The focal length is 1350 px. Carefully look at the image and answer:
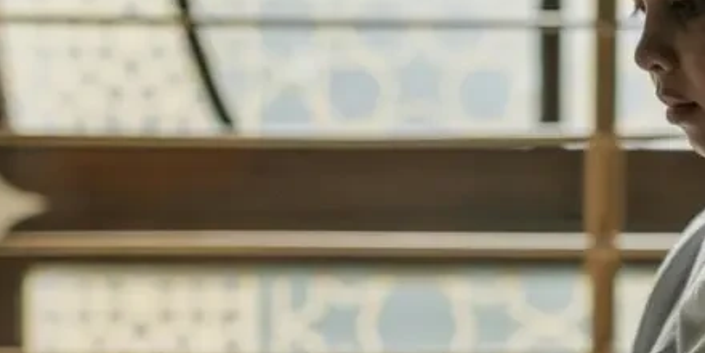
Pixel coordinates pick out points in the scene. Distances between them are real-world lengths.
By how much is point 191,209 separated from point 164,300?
144mm

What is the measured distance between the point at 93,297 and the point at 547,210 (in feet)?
2.28

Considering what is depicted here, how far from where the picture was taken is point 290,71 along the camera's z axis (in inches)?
80.8

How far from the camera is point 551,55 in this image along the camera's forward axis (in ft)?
6.60

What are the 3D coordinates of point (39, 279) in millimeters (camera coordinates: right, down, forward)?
(-465, 154, 2107)

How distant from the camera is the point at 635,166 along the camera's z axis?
201 cm

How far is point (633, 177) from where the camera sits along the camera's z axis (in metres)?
2.01

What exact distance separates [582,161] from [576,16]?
22 cm

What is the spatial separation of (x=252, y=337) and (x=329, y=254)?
0.18m

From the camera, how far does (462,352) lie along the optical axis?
2028mm

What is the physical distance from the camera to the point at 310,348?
81.6 inches

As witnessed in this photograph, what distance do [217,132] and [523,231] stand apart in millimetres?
484

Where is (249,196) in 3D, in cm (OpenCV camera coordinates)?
(-15, 3, 208)

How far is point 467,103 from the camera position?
2025mm

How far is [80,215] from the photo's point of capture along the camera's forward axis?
2.10 metres

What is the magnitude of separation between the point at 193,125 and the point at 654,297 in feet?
3.83

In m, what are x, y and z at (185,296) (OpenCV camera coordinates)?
(-0.25, 0.18, 2.09)

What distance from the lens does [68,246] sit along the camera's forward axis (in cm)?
201
